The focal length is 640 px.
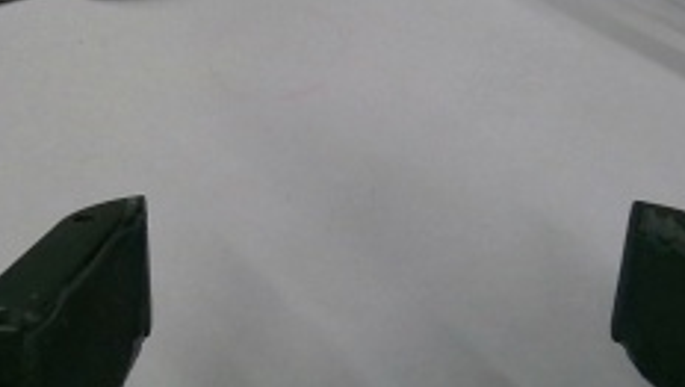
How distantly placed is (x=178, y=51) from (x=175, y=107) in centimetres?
2.3

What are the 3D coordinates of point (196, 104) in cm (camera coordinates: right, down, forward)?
(-3.9, -2.4, 16.9)

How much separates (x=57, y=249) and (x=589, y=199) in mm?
115

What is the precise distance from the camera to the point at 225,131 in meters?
0.16

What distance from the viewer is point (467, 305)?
0.13 metres

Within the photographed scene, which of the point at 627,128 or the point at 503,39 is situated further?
the point at 503,39

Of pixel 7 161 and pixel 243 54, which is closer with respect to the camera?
pixel 7 161

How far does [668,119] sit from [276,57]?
0.10 metres

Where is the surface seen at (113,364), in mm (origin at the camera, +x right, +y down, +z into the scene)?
(-27, 20, 76)

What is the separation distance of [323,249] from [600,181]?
0.07 metres

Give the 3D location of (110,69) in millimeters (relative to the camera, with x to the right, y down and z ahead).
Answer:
(-66, -35, 179)

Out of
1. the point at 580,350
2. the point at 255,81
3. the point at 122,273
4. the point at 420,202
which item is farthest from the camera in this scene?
the point at 255,81

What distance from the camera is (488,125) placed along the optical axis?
161 millimetres

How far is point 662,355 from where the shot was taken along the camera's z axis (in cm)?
8.7

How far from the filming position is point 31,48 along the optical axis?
0.609ft

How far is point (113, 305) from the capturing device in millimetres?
76

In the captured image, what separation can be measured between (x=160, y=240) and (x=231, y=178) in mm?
23

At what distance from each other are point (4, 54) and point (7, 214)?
0.06 metres

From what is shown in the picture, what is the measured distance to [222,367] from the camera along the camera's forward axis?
0.12m

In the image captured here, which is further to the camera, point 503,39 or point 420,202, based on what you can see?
point 503,39

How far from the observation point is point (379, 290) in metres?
0.13

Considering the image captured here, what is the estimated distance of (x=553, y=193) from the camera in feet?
0.48

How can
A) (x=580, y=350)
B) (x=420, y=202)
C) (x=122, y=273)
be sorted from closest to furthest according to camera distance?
1. (x=122, y=273)
2. (x=580, y=350)
3. (x=420, y=202)
